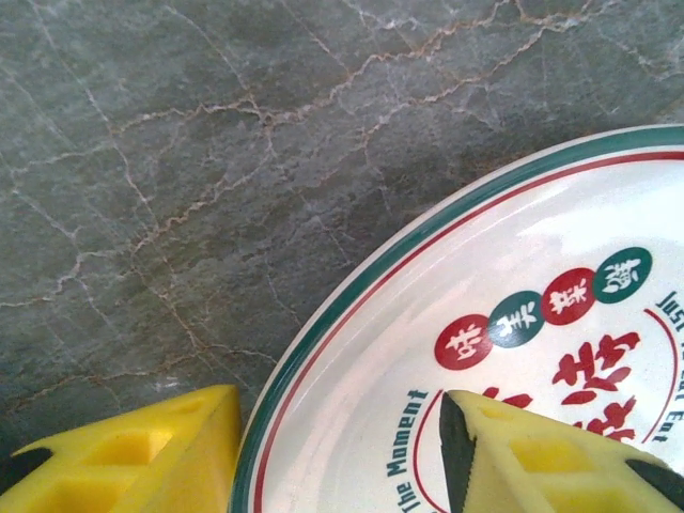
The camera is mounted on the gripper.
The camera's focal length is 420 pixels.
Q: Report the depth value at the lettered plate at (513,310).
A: Relative to the camera, the lettered plate at (513,310) sits at a depth of 10.1 cm.
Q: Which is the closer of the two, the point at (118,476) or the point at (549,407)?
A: Looking at the point at (118,476) and the point at (549,407), the camera sits closer to the point at (118,476).
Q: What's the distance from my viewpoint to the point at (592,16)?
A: The depth at the point at (592,16) is 8.5 cm.
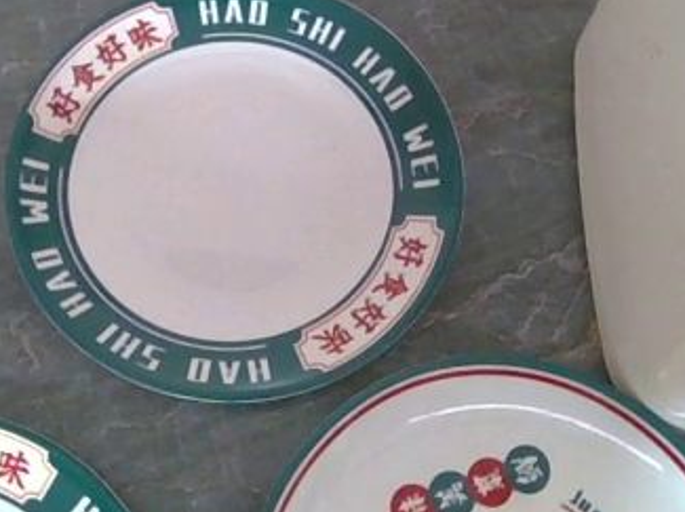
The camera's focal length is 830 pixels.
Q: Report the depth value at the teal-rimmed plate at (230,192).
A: Relative to the camera, the teal-rimmed plate at (230,192) sits at a depth of 33.6 cm.
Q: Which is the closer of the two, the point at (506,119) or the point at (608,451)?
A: Looking at the point at (506,119) and the point at (608,451), the camera sits closer to the point at (608,451).
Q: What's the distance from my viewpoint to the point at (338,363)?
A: The depth at the point at (338,363) is 30.8 cm.
